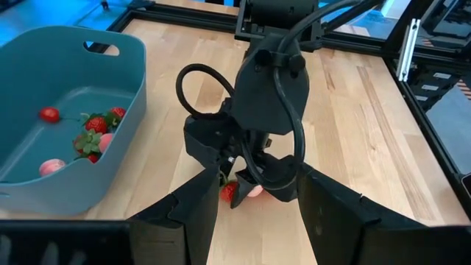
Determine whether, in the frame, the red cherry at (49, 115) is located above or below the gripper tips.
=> above
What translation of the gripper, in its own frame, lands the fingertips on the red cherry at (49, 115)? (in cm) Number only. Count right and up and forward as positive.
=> [-31.8, -4.6, 27.6]
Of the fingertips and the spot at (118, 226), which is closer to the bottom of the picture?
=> the spot at (118, 226)
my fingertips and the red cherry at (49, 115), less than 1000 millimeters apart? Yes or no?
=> yes
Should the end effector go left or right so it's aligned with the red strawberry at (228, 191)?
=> left
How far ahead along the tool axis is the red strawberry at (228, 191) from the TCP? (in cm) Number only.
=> 18.7
